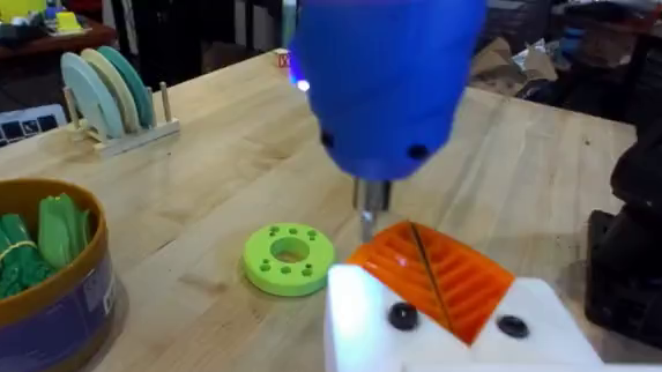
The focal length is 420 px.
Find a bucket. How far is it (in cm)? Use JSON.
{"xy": [22, 340], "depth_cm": 25.0}
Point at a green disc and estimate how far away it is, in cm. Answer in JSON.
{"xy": [289, 250], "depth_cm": 42.1}
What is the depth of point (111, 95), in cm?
53.8
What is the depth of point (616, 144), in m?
0.72
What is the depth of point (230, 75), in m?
0.85
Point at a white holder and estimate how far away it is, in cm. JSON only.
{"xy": [112, 146], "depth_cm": 55.8}
